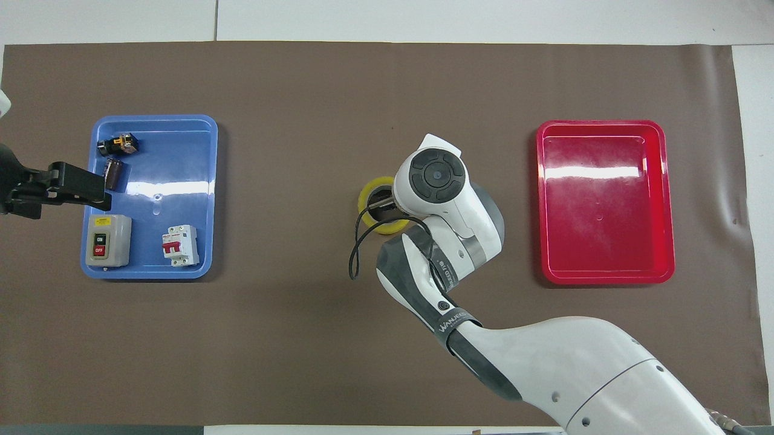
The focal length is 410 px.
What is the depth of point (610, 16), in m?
0.91
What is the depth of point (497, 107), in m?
0.88
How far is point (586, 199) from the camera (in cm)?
85.2
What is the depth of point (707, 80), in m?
0.88
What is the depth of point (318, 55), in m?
0.89
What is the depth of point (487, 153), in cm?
87.3
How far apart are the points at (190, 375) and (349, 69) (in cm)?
70.2
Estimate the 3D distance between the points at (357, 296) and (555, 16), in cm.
74.8
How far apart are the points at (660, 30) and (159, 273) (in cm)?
117.9
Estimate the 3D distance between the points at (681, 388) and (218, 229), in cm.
77.6
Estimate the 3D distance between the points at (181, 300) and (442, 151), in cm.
63.6
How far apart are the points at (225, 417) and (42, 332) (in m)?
0.41
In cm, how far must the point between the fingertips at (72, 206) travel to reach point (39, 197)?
8.4
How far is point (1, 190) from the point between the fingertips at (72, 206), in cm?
12.6
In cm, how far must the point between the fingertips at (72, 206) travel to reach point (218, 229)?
32.9
